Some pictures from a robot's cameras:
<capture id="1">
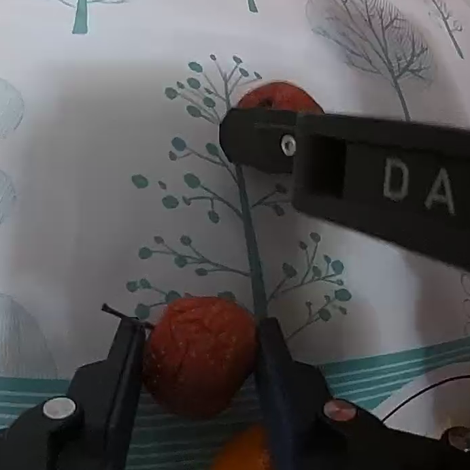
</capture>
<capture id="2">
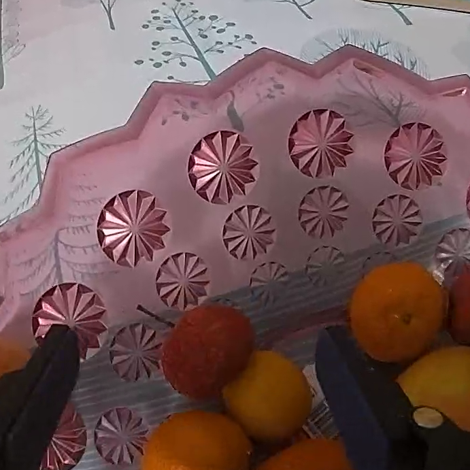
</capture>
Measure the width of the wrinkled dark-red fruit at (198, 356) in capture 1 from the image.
2.9 centimetres
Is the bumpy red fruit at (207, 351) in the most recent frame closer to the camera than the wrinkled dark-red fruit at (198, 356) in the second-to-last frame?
No
